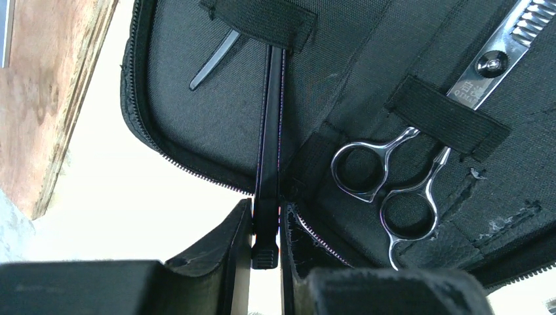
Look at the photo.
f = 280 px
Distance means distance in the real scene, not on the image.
- Euclidean the point at 179,99–the point at 68,236: 0.28 metres
- more distant of the point at 393,128 / the point at 94,279: The point at 393,128
- line length the point at 297,132 to the point at 431,193: 0.06 metres
- the point at 179,99 camera depth: 0.13 metres
- the point at 297,132 depth: 0.13 metres
- the point at 367,105 ↔ the point at 94,279 distance: 0.11 metres
- more remote of the point at 68,236 and the point at 367,105: The point at 68,236
